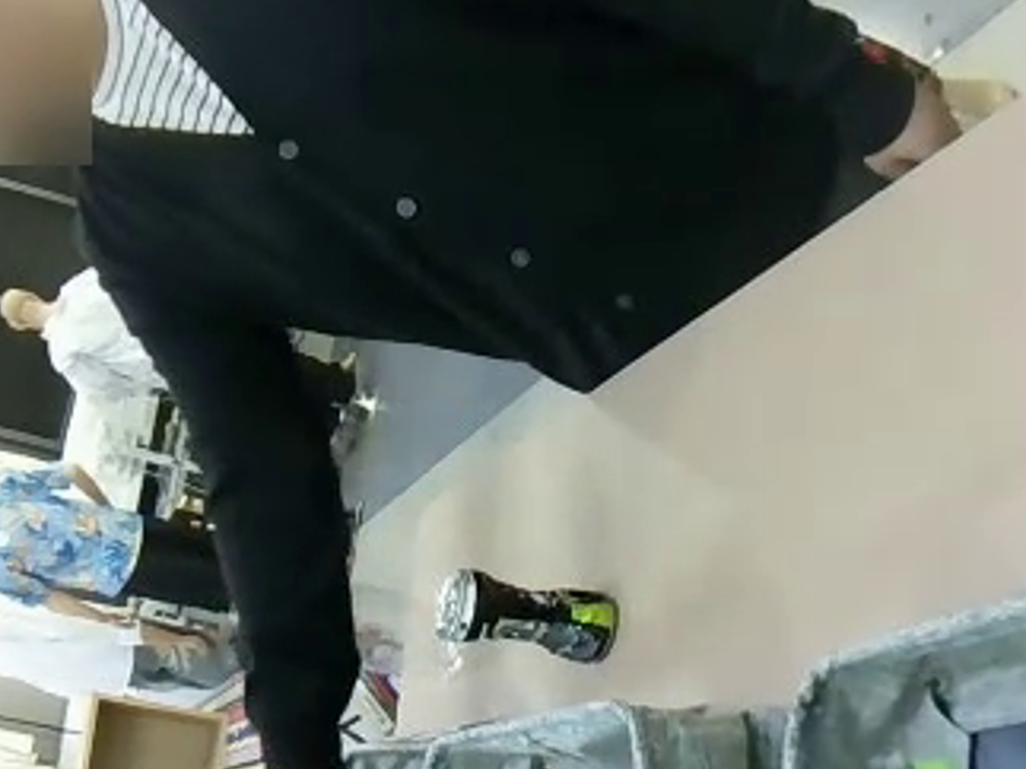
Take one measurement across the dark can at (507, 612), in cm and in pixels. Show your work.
Actual size ≈ 13.3 cm
Edge pixels: (438, 602), (614, 629)
Size in the image = √((614 - 438)² + (629 - 602)²) = 178 px
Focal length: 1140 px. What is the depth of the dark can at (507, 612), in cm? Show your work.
Depth = focal length × actual size / size in the image = 1140 × 13.3 / 178 = 85.2 cm
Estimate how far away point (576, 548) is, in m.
0.943
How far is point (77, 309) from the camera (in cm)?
380.2
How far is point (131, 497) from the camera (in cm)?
420.9
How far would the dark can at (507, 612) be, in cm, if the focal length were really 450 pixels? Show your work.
Depth = focal length × actual size / size in the image = 450 × 13.3 / 178 = 33.6 cm
